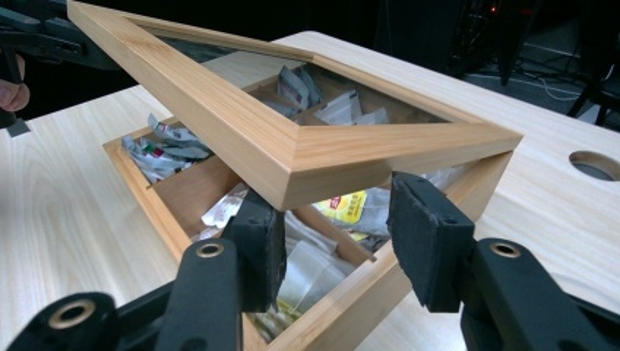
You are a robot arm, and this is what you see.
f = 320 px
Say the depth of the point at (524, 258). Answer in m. 0.062 m
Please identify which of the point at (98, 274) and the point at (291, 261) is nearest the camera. the point at (291, 261)
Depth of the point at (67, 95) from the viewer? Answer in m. 0.795 m
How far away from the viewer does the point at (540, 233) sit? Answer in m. 0.269 m
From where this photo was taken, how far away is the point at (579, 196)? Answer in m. 0.298 m
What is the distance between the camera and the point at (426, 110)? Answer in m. 0.268 m
